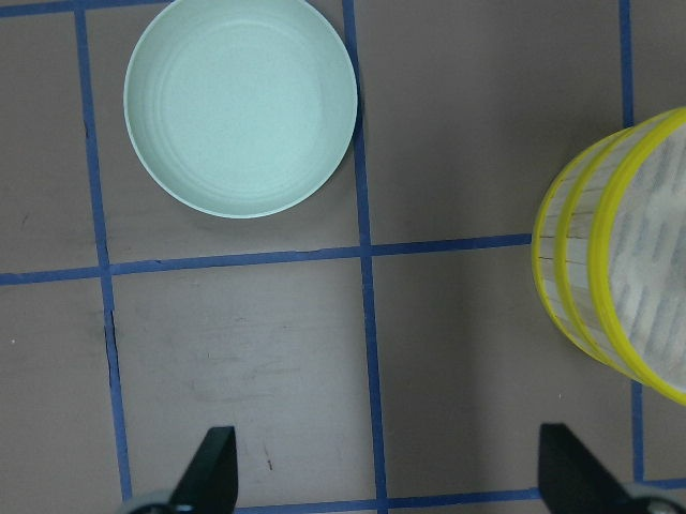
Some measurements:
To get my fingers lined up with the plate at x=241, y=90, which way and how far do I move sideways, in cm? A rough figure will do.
11 cm to the left

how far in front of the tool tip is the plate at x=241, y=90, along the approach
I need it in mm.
304 mm

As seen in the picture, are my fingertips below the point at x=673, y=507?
no

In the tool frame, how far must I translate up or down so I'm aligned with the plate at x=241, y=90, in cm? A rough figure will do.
18 cm up

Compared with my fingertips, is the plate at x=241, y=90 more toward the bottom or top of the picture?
top

